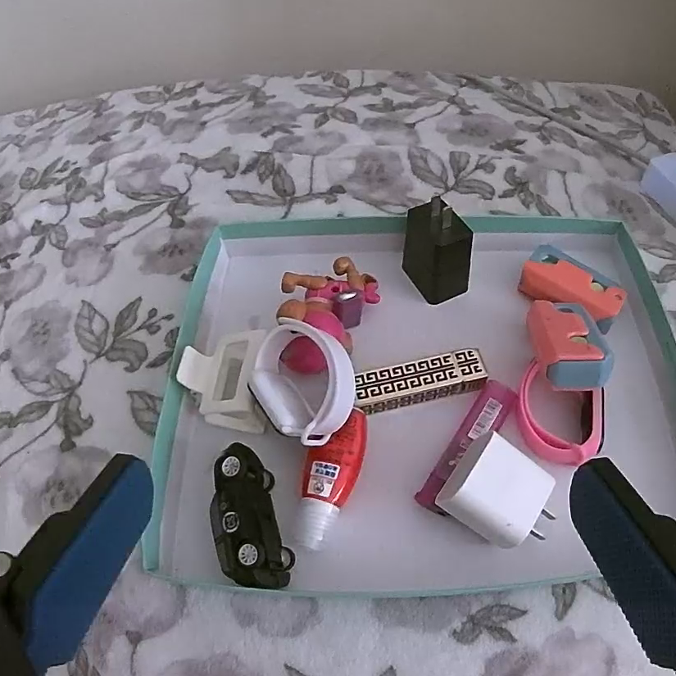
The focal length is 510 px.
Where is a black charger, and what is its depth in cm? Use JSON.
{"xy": [437, 255], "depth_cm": 28.9}
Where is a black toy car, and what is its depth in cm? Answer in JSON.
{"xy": [247, 501], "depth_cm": 21.9}
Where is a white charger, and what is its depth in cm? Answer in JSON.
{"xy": [501, 492], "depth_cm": 21.1}
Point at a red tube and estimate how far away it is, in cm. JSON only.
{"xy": [333, 472], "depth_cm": 23.6}
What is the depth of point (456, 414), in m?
0.27
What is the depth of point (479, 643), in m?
0.20
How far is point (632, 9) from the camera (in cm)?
46.2
